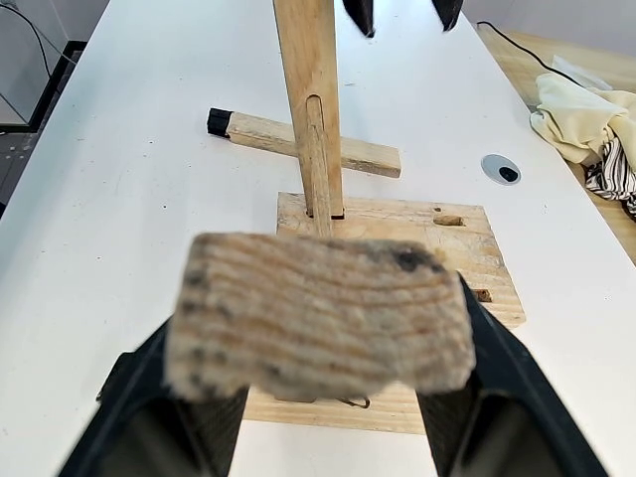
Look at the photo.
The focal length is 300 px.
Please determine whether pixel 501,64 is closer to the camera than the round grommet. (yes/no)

No

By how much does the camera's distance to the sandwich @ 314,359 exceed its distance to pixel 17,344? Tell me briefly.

This photo doesn't show any sandwich.

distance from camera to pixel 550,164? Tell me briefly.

Pixel 550,164 lies at roughly 0.44m from the camera.

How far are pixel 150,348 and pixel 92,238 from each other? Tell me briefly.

As the crow flies, pixel 150,348 to pixel 92,238 is 0.29m.

